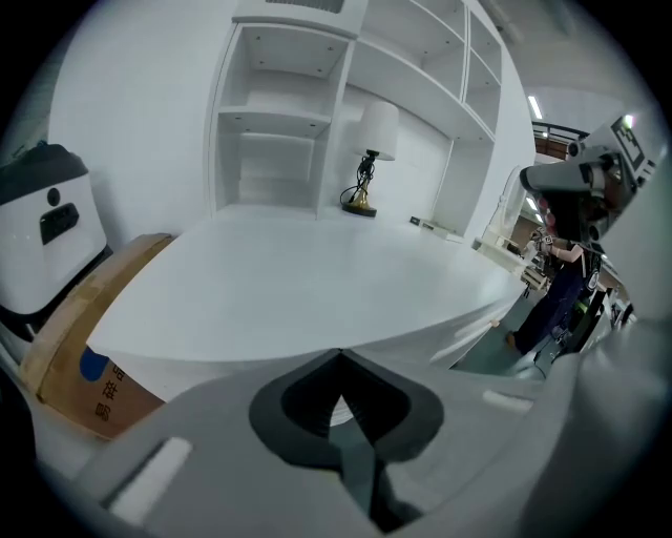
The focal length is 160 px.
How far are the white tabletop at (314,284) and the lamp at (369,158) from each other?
Around 503 millimetres.
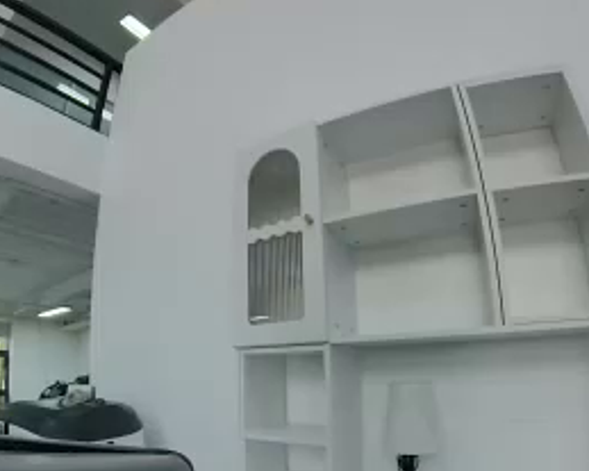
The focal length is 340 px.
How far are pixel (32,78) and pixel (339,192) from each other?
Around 2423 millimetres.
